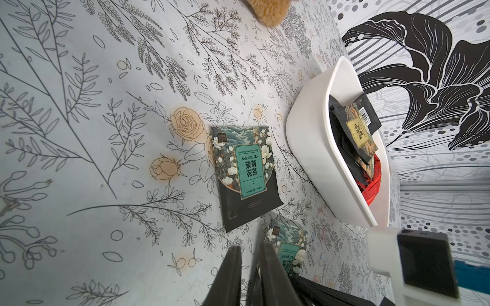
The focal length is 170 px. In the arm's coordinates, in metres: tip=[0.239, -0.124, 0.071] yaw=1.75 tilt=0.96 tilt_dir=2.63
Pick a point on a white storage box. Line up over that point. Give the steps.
White storage box: at (313, 148)
Where the gripper would land: (197, 233)
Gap right in the image: about 0.121 m
Gap up in the image: about 0.078 m
Image right, in the arm's axes = (cos(yaw), sin(yaw)) = (cos(1.75), sin(1.75)) = (-0.178, 0.984)
Image up, in the arm's axes = (-sin(yaw), cos(yaw)) = (-0.984, -0.178)
Move = gap right * image right + gap up * image up = 0.121 * (-0.178, 0.984) + 0.078 * (-0.984, -0.178) = (-0.098, 0.105) m
New position = tip + move = (0.239, -0.124) + (-0.098, 0.105) = (0.141, -0.019) m
Length of the move = sqrt((-0.098)^2 + 0.105^2) = 0.144 m
Already lined up (within 0.02 m)? 0.144 >= 0.02, so no
